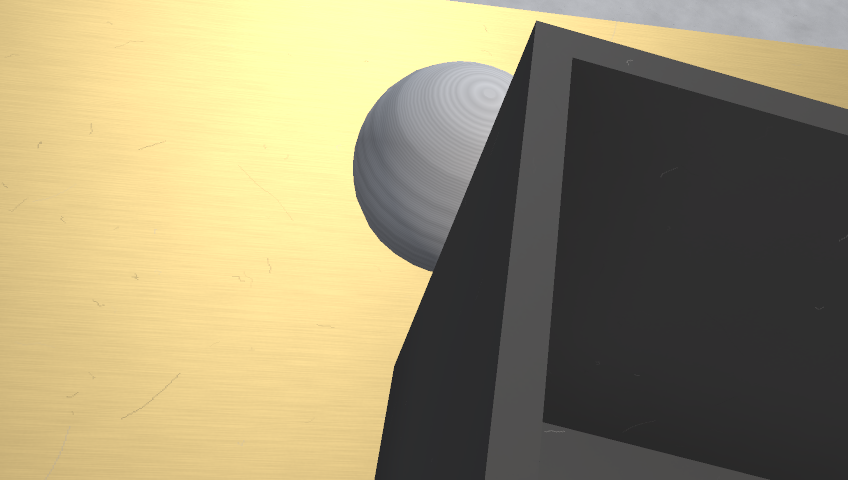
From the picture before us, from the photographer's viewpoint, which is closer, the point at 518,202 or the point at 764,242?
the point at 518,202

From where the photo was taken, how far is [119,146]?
37.8cm

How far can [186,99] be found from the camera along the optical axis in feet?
1.299

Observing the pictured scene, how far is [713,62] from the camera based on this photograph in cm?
46.8

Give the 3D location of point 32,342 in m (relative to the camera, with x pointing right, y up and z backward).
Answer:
(-0.095, -0.025, -0.332)

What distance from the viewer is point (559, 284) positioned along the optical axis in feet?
1.018

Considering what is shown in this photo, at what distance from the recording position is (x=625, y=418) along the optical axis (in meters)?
0.345

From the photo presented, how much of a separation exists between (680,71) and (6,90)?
202 millimetres

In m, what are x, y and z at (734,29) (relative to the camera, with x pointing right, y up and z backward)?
(0.409, 0.277, -1.808)

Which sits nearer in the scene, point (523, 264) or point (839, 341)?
point (523, 264)

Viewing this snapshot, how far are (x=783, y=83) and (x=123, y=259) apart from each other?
23.9cm

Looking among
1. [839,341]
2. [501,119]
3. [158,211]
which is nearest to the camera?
[501,119]

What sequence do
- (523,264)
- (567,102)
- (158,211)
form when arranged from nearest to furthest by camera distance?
1. (523,264)
2. (567,102)
3. (158,211)

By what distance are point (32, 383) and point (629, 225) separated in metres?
0.145

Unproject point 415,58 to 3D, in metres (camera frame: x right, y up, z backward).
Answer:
(-0.003, 0.057, -0.432)

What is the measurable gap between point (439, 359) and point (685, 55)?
0.228m

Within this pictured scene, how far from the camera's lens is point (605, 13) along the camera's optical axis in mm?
1761

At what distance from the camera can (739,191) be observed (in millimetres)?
282

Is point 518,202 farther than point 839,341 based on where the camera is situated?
No

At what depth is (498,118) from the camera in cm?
28.2

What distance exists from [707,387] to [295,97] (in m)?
0.152

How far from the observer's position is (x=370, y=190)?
1.149 ft

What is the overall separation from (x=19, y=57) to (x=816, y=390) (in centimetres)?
23.5
